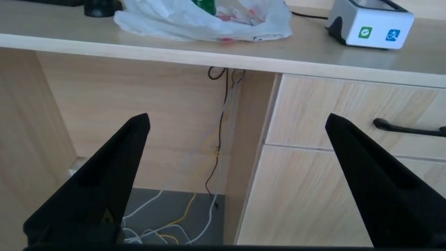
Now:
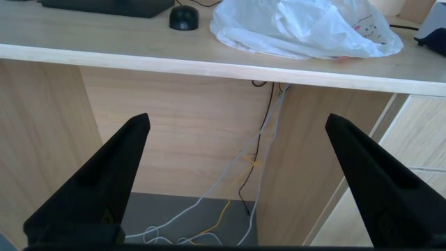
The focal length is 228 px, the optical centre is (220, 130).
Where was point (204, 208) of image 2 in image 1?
[168, 200]
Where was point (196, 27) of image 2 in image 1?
[112, 15]
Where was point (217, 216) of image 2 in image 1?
[183, 209]
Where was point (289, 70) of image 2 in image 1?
[169, 51]
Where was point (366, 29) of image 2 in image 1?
[262, 15]
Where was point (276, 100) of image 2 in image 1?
[229, 92]
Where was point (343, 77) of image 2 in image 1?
[219, 56]
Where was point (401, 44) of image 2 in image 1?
[286, 29]
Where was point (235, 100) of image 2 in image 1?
[192, 93]
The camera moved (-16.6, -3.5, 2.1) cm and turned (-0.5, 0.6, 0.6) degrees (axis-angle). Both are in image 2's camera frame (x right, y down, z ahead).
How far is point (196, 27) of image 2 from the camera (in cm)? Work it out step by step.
In image 1: (112, 15)
Lens distortion: small
Without the rotation = (112, 15) rotated by (0.5, -0.6, -0.6) degrees = (107, 13)
Parallax in x = 107 − 196 = -89 px
Pixels from centre = 107 − 220 = -113 px
Depth = (focal length × move right − pixels from centre × move ahead) / parallax = (228 × (-16.6) − (-113) × 2.1) / (-89) = (-3784.8 − (-237.3)) / (-89) = -3547.5 / (-89) = 39.9 cm
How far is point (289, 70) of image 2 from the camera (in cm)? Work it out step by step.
In image 1: (169, 51)
Lens distortion: small
Without the rotation = (169, 51) rotated by (0.5, -0.6, -0.6) degrees = (165, 49)
Parallax in x = 165 − 289 = -124 px
Pixels from centre = 165 − 220 = -55 px
Depth = (focal length × move right − pixels from centre × move ahead) / parallax = (228 × (-16.6) − (-55) × 2.1) / (-124) = (-3784.8 − (-115.5)) / (-124) = -3669.3 / (-124) = 29.6 cm
